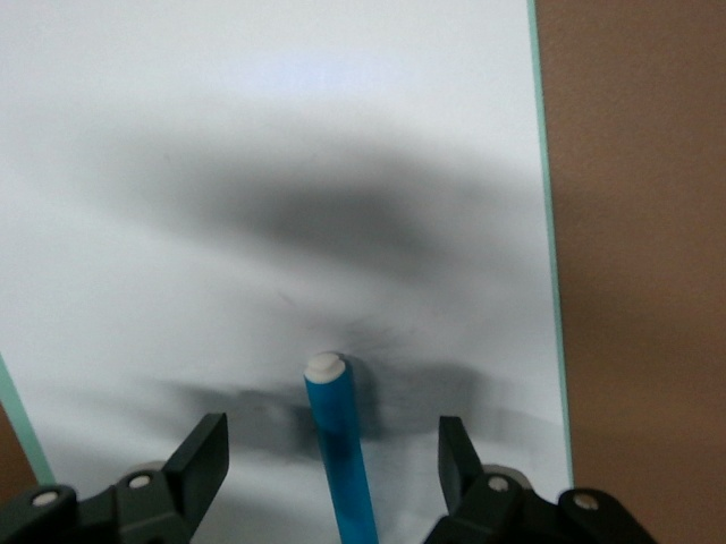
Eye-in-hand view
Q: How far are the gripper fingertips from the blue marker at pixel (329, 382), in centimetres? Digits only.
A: 2.2
